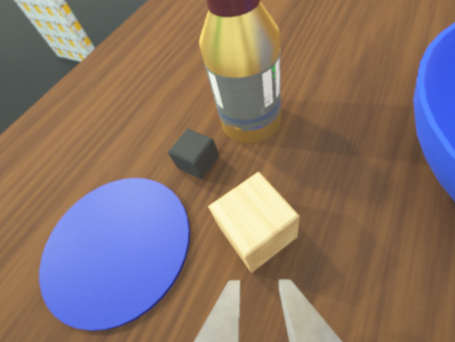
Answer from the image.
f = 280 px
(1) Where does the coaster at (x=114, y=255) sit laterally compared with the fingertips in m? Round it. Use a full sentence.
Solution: Measured left/right from the fingertips, the coaster sits 0.09 m to the left.
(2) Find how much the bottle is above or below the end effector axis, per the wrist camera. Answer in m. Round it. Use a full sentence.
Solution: Looking through the wrist camera, the vertical separation between the gripper's forward line and the bottle is 0.12 m up.
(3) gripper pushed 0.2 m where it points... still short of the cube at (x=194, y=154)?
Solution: no
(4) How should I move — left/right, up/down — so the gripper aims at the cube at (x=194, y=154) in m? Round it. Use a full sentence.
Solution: In its own frame, the gripper should go toward the cube at (x=194, y=154) by 0.04 m to the left and 0.06 m up.
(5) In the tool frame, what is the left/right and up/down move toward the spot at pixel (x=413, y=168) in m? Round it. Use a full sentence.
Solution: Relative to where the gripper currently aims, the spot at pixel (x=413, y=168) lies 0.11 m to the right and 0.05 m up.
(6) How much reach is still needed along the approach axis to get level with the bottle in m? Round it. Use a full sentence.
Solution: The forward distance from the fingertips along the tool axis to the bottle is 0.04 m.
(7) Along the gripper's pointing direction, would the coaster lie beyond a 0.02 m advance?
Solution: yes
